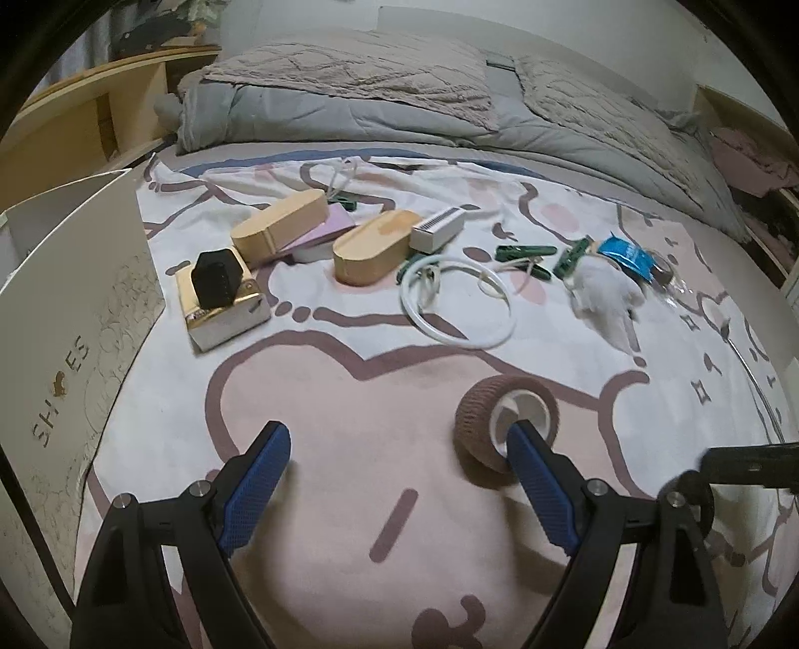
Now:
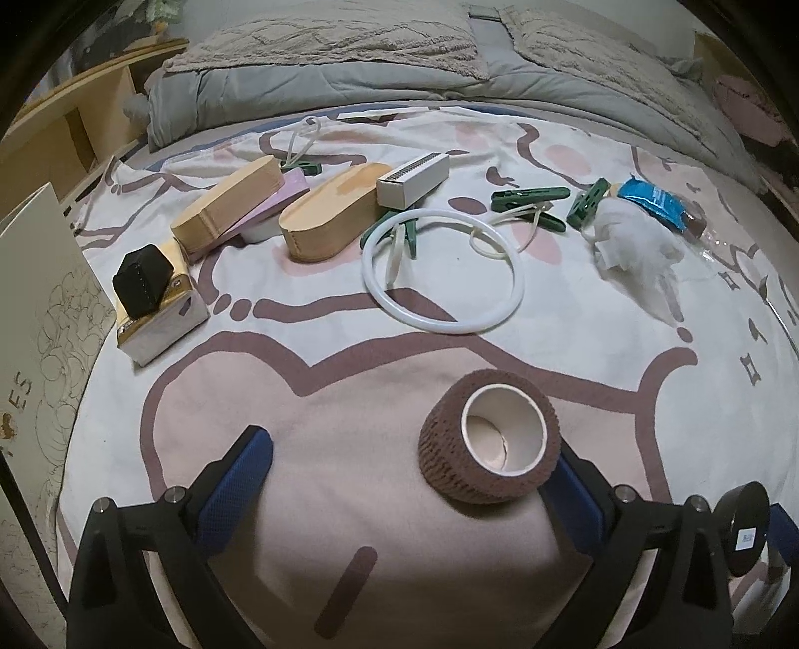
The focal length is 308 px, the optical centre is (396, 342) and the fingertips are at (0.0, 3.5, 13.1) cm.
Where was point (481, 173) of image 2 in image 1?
[488, 228]
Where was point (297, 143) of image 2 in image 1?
[337, 179]
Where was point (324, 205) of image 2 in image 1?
[370, 242]
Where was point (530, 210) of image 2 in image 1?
[525, 263]
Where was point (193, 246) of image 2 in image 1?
[251, 257]
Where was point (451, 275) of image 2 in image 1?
[464, 307]
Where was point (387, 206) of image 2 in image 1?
[416, 249]
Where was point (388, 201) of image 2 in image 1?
[418, 246]
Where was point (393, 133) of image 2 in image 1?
[417, 182]
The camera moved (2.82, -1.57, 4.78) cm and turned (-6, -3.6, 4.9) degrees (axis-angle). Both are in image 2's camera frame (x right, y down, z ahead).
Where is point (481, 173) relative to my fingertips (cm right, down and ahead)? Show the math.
Same point in image 1: (488, 228)
Lens distortion: too large to triangulate
Depth ≈ 19.9 cm
Right of the camera ≈ 6.3 cm
Down from the camera ≈ -12.6 cm
From the fingertips = (right, down, depth) − fingertips = (6.3, -12.6, 19.9) − (0.0, 3.5, 13.1) = (6.3, -16.1, 6.8) cm
Is that point where the fingertips would close? no
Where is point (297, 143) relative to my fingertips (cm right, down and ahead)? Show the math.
Same point in image 1: (337, 179)
Lens distortion: too large to triangulate
Depth ≈ 23.7 cm
Right of the camera ≈ -9.4 cm
Down from the camera ≈ -19.0 cm
From the fingertips = (right, down, depth) − fingertips = (-9.4, -19.0, 23.7) − (0.0, 3.5, 13.1) = (-9.4, -22.5, 10.6) cm
Is that point where the fingertips would close? no
